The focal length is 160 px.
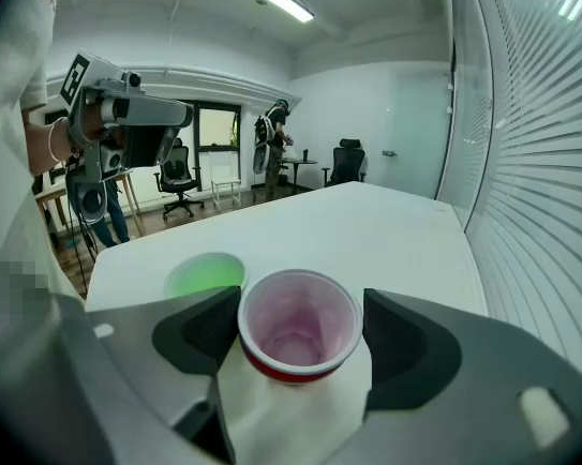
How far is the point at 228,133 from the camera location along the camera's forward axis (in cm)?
293.0

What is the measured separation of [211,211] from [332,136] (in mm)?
2437

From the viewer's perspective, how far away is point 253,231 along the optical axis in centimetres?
38.3

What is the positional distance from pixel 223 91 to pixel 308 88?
5.399ft

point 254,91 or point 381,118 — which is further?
point 254,91

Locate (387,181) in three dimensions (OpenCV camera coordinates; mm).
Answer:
(1489, -765, 2183)

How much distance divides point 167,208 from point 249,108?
2.40 meters

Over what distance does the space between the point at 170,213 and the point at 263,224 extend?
2545 mm

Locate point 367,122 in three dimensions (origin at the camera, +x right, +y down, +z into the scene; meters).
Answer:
(1.187, -1.708, 2.046)

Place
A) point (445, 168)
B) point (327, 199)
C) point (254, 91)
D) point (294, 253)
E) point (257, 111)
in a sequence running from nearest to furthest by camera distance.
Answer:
point (294, 253) → point (327, 199) → point (445, 168) → point (254, 91) → point (257, 111)

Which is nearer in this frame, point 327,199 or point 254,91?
point 327,199

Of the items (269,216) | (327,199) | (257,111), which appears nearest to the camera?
(269,216)

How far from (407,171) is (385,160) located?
38.7cm

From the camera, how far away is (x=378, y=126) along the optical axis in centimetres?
195.0

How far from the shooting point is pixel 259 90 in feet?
7.42

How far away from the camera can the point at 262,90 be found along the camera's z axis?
227.7 centimetres

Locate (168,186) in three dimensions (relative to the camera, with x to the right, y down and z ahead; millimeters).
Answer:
(-1674, -577, 1889)

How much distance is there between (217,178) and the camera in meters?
2.48

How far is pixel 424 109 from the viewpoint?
139.5cm

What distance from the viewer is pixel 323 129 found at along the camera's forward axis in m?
2.63

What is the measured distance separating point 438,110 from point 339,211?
7.931ft

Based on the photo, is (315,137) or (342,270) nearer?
(342,270)

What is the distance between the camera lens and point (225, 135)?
114.34 inches
